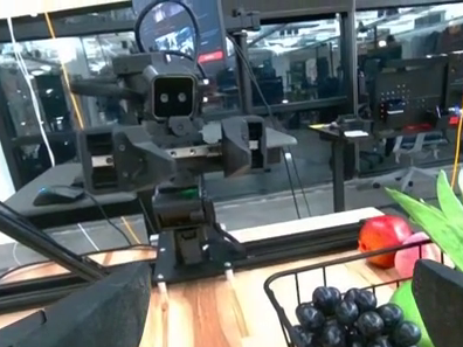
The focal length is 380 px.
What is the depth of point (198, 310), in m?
0.52
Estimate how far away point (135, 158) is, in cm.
34.8
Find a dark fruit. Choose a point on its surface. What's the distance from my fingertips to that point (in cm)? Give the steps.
Where the fingertips would meet: pixel (288, 274), depth ~ 10.9 cm
Dark fruit: pixel (310, 317), depth ~ 35.9 cm
Ahead = object depth - fingertip depth = 35.9 - 10.9 = 25.0 cm
Right of the fingertips ~ 4.5 cm
Down from the fingertips ~ 8.4 cm
Distance = sqrt(ahead**2 + right**2 + down**2) = sqrt(25.0**2 + 4.5**2 + 8.4**2) = 26.8 cm
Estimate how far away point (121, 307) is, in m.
0.09
